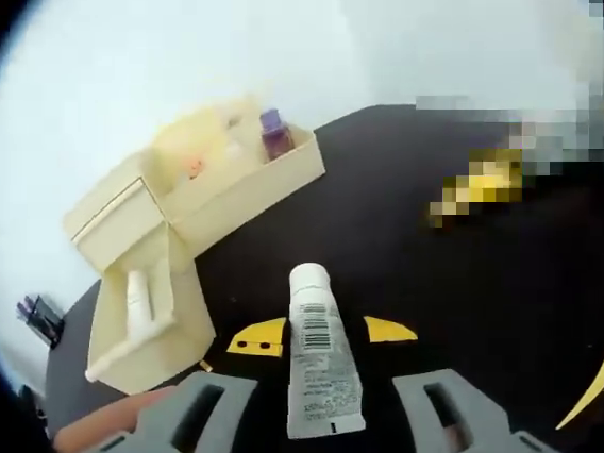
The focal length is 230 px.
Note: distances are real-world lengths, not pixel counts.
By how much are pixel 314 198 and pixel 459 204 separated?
190 millimetres

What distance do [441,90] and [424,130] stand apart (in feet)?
0.65

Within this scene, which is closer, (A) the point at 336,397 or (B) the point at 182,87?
(A) the point at 336,397

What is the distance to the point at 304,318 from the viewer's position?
0.12 metres

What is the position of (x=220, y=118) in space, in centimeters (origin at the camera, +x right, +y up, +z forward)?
(-13.6, 17.4, 32.1)

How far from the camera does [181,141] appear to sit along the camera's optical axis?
302mm

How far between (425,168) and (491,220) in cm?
11.9

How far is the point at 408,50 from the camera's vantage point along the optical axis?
0.38m

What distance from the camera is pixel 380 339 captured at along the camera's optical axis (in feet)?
0.26

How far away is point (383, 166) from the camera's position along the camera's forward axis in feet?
0.92

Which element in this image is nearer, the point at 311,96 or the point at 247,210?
the point at 247,210

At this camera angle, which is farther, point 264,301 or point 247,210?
point 247,210

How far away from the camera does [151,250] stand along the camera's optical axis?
0.23m

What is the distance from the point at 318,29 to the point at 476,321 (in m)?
0.66

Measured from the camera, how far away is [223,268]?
0.748ft

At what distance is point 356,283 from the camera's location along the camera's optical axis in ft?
0.53

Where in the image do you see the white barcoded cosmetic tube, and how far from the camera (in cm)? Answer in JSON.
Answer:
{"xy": [318, 353], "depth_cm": 9.8}

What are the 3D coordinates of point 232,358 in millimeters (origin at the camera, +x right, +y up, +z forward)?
(-27, -49, 70)

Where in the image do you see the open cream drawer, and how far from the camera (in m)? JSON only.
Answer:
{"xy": [152, 304], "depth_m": 0.213}
